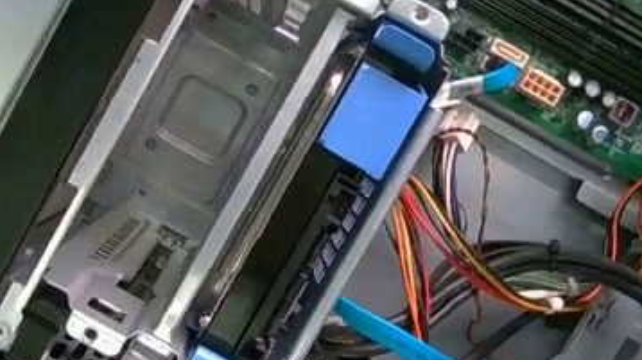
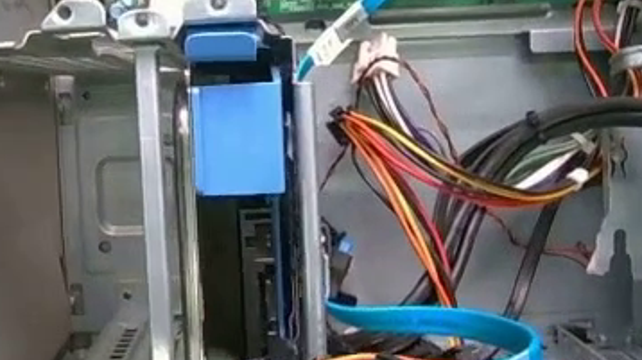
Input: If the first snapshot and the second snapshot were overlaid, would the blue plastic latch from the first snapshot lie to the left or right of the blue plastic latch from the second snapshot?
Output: Right
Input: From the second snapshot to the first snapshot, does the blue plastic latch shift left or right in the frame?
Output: Right
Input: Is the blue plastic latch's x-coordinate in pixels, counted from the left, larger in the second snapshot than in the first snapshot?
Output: No
